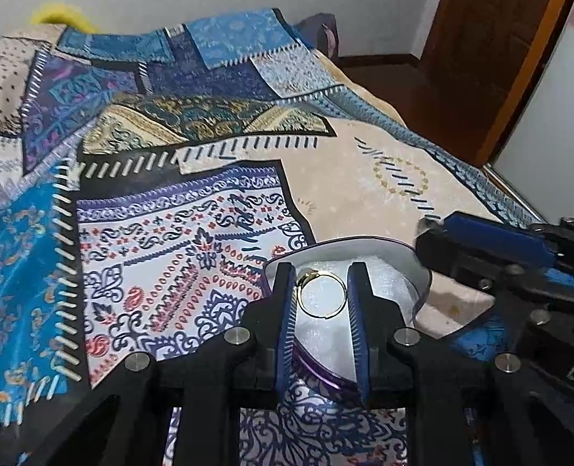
Looking through the camera, point (414, 383) is about 7cm away.
The z-distance from the camera to point (93, 57) is 47cm.
The distance between the lens and point (167, 125) is 26cm.
The actual distance between point (167, 125) and point (408, 132) is close to 32cm.
The z-distance from the camera to point (408, 132) is 42cm.
The estimated distance from point (248, 360) to point (93, 57) is 63cm.
Comparing point (295, 78) and point (248, 360), the smaller distance from the camera belongs to point (248, 360).
